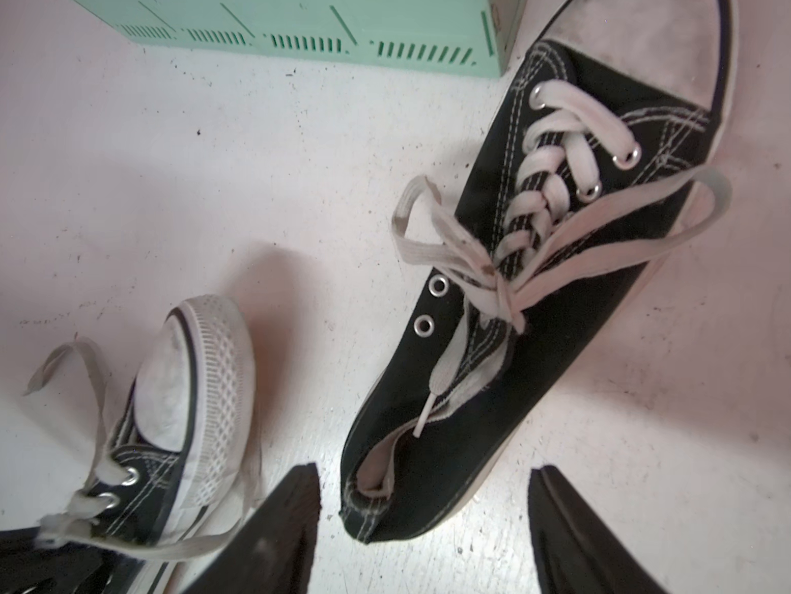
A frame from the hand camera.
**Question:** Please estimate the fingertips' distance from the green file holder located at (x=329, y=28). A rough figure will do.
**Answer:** Something like 21 centimeters.

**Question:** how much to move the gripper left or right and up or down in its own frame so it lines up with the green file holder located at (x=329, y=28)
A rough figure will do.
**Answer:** It's 6 centimeters to the left and 12 centimeters up.

